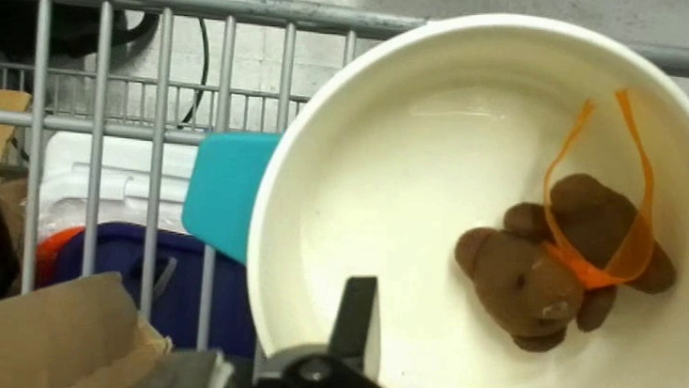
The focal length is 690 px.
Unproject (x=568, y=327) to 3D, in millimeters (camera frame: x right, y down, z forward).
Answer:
(69, 41, 204)

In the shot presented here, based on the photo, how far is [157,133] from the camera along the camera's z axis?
0.239 metres

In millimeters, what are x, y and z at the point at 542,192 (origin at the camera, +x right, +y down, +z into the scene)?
(60, -1, 204)

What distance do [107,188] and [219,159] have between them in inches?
20.16

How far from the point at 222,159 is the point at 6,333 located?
70 mm

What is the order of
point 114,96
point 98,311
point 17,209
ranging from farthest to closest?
point 114,96, point 17,209, point 98,311

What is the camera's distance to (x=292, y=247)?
189 mm

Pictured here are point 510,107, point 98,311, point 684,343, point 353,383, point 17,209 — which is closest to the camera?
point 353,383

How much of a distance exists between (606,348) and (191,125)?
746mm

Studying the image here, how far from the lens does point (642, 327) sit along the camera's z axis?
0.617 ft

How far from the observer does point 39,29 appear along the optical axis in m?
0.242

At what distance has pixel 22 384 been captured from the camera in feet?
0.615

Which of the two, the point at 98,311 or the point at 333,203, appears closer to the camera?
the point at 333,203

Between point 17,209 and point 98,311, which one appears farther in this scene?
point 17,209

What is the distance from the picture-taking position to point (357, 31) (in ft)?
0.752

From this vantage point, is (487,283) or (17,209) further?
(17,209)

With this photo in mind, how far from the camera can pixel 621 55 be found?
6.34 inches

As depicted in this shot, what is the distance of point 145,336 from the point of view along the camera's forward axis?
242 mm

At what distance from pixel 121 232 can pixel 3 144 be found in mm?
134

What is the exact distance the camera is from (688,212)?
0.175 metres

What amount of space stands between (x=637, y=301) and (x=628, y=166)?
4.0cm

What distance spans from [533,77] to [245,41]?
81.9cm

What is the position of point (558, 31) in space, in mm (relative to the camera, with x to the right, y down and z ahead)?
(52, -39, 163)
